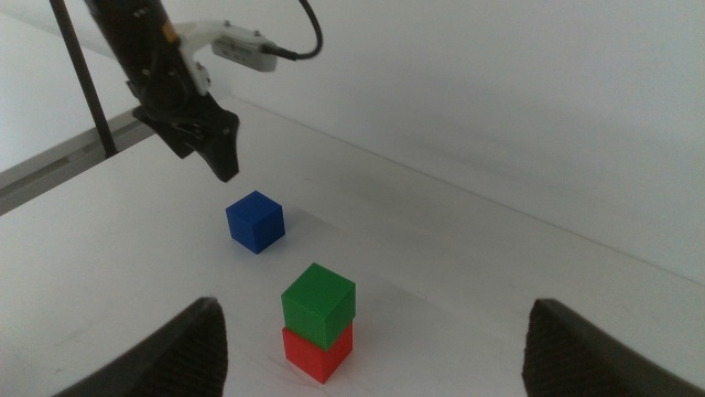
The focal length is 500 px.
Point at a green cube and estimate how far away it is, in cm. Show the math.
Pixel: (320, 297)
Endpoints: (300, 336), (336, 274)
Span in the image = √((336 − 300)² + (336 − 274)²) = 72 px
True span ≈ 6.9 cm
Distance = focal length × true span / span in the image = 500 × 6.9 / 72 = 47.9 cm
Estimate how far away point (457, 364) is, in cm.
52.1
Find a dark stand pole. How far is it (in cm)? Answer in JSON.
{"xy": [74, 58], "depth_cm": 72.4}
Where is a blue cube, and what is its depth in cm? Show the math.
Pixel: (256, 214)
Endpoints: (242, 198), (270, 244)
Span in the image = √((270 − 242)² + (244 − 198)²) = 54 px
True span ≈ 6.9 cm
Distance = focal length × true span / span in the image = 500 × 6.9 / 54 = 63.9 cm
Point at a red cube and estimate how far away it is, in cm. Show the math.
Pixel: (316, 362)
Endpoints: (287, 356), (350, 352)
Span in the image = √((350 − 287)² + (356 − 352)²) = 63 px
True span ≈ 6.4 cm
Distance = focal length × true span / span in the image = 500 × 6.4 / 63 = 50.8 cm
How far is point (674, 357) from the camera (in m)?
0.53
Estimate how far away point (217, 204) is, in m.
0.70
